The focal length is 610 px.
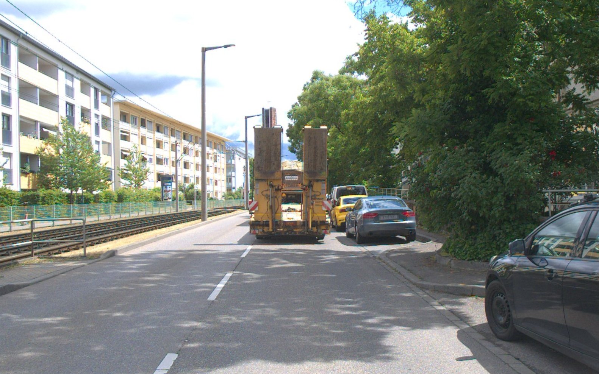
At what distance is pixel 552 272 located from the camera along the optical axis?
210 inches

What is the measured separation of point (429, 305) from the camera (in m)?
8.39

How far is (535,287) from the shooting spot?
225 inches

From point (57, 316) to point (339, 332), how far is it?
11.7ft

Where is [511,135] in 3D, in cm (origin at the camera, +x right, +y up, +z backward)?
(392, 91, -1136)

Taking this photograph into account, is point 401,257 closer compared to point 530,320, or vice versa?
point 530,320

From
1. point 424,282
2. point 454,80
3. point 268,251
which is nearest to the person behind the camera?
point 424,282

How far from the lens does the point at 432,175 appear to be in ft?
36.3

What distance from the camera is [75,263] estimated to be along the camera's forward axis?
13.2m

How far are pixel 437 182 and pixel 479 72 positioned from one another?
6.47ft

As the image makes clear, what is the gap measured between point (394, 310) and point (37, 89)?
50018 mm

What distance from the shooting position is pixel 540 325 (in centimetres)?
570

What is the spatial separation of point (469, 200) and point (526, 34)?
280 cm

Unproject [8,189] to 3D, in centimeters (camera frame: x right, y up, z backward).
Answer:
(-1830, -17, -3840)

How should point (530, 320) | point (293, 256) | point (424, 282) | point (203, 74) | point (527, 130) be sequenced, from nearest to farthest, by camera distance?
1. point (530, 320)
2. point (424, 282)
3. point (527, 130)
4. point (293, 256)
5. point (203, 74)

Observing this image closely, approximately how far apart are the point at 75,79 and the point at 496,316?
59039 mm

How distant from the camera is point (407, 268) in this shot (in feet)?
40.2

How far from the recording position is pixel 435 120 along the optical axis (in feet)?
37.4

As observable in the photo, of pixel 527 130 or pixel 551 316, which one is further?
pixel 527 130

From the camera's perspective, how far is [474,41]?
10.6m

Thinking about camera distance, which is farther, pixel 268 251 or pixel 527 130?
pixel 268 251

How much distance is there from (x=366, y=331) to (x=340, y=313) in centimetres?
101

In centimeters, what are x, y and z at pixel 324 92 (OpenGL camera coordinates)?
(168, 597, -4086)
